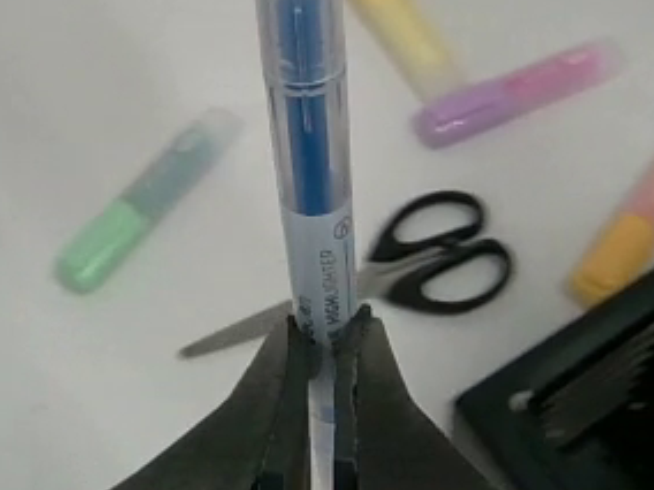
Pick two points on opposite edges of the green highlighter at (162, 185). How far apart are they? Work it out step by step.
True size: about 12.3 cm
Endpoints: (62, 285), (232, 116)
Size in the image = sqrt((232 - 62)^2 + (285 - 116)^2) = 240 px
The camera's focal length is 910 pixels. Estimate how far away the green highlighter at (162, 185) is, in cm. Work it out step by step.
Distance = focal length * true size / size in the image = 910 * 12.3 / 240 = 46.6 cm
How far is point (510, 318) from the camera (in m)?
0.412
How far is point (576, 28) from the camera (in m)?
0.505
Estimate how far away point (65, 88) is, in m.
0.506
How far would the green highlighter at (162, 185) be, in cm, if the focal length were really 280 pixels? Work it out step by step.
Distance = focal length * true size / size in the image = 280 * 12.3 / 240 = 14.3 cm
